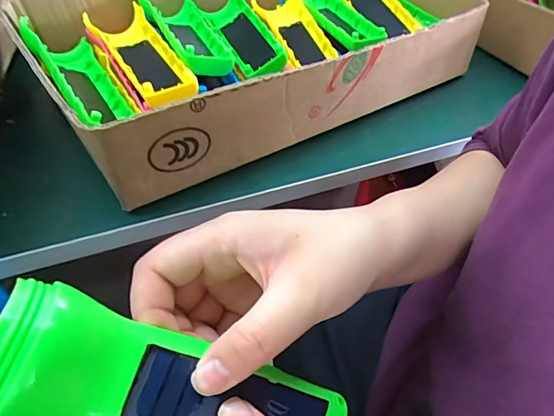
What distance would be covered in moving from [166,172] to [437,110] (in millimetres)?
290

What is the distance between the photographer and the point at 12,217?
1.107ft

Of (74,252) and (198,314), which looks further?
(74,252)

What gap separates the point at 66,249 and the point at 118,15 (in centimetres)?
24.6

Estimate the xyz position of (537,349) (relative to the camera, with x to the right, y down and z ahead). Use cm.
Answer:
(12.5, 6.8, 17.5)

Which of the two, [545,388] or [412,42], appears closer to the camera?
[545,388]

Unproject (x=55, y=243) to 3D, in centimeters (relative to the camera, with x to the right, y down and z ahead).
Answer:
(-15.5, 2.8, 31.7)

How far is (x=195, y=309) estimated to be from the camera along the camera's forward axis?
0.662ft

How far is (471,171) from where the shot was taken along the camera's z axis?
290mm

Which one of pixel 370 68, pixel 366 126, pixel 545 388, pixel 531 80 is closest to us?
pixel 545 388

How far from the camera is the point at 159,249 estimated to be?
0.186 meters

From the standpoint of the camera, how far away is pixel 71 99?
325mm

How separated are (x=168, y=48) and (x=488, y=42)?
0.389 meters

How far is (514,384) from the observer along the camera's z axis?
0.182 metres

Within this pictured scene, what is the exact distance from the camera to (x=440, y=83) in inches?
18.27

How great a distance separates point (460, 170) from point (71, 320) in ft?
0.861

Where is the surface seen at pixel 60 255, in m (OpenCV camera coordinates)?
(-0.155, 0.036, 0.322)

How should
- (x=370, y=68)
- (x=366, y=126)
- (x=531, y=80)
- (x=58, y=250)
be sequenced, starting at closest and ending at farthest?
(x=531, y=80)
(x=58, y=250)
(x=370, y=68)
(x=366, y=126)

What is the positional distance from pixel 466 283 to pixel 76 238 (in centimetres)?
27.5

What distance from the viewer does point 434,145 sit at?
392mm

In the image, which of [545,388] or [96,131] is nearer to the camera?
[545,388]

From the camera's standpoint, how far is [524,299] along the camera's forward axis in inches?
7.48

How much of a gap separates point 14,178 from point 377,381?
13.59 inches
